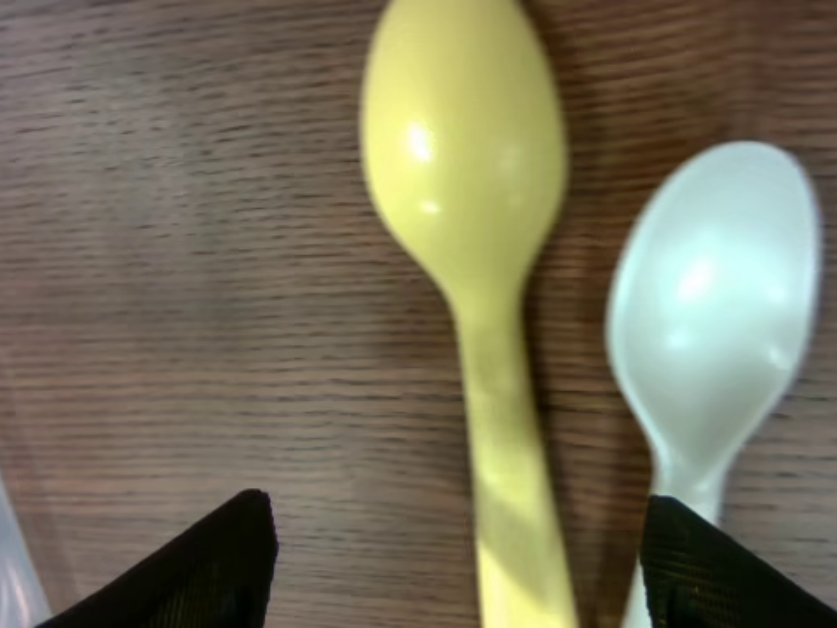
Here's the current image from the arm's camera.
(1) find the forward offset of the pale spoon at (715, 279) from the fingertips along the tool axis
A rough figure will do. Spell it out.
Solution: Sixteen millimetres.
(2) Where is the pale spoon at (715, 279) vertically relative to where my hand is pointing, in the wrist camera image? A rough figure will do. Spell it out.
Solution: Up: thirty-seven millimetres.
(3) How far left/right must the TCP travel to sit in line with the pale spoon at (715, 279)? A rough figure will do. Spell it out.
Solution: Right: forty-three millimetres.
